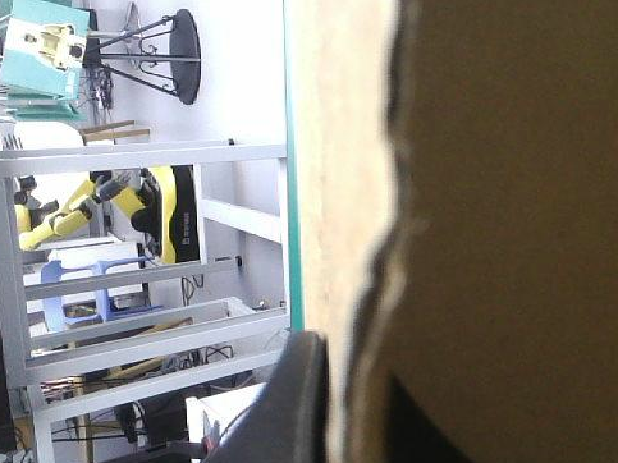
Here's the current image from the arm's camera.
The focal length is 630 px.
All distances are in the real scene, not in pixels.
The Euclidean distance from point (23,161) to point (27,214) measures 6.2 feet.
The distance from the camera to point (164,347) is 7.1 feet.
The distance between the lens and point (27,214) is 11.7 feet.
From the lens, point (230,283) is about 11.1 feet away.
